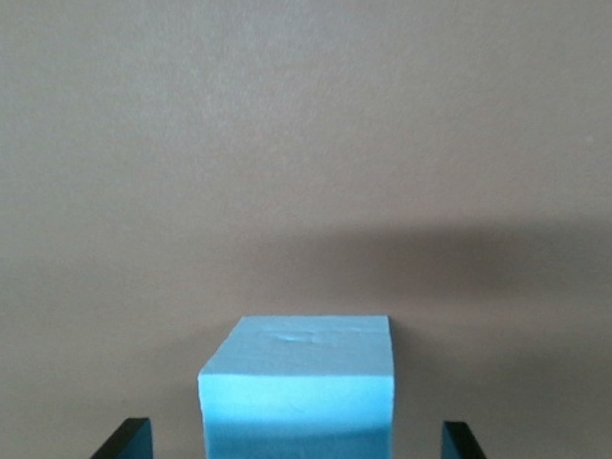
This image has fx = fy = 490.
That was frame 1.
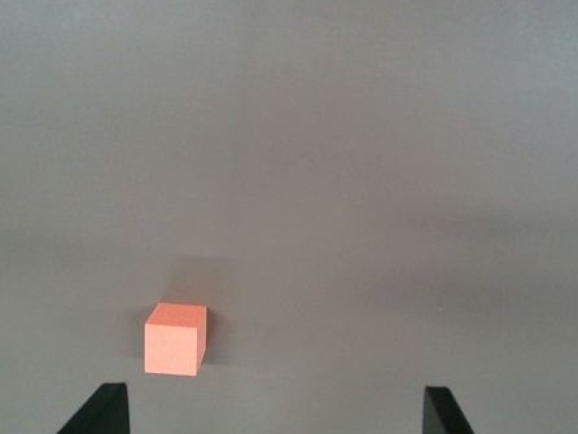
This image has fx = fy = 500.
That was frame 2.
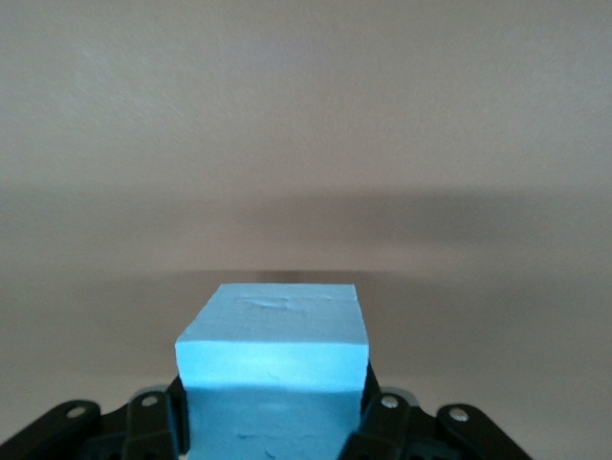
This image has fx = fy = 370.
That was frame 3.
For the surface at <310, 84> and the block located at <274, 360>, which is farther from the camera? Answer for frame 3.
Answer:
The surface at <310, 84>.
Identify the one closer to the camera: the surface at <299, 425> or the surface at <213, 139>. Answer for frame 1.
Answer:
The surface at <299, 425> is in front.
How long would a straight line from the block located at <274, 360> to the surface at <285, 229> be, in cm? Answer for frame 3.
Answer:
Estimated: 10.3cm.
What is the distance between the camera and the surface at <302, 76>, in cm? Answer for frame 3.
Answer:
19.6cm.
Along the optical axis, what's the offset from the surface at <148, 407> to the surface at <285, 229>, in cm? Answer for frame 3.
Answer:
Depth difference is 10.3cm.
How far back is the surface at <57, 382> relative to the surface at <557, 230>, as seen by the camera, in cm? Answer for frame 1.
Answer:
The surface at <57, 382> sits 3.5cm further back.
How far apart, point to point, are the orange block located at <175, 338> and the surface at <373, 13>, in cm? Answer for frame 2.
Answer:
The distance is about 42.4cm.
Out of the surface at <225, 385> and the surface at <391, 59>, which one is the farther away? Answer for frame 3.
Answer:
The surface at <391, 59> is farther.
